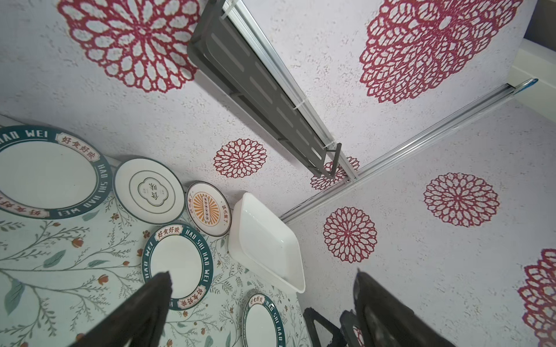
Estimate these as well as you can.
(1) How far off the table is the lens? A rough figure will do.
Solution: ~0.43 m
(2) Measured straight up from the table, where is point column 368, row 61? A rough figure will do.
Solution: ~0.58 m
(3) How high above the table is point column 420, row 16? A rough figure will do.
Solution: ~0.69 m
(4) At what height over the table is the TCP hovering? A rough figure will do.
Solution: ~0.37 m
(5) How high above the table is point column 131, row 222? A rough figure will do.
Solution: ~0.00 m
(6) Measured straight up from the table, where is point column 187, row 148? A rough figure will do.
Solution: ~0.11 m
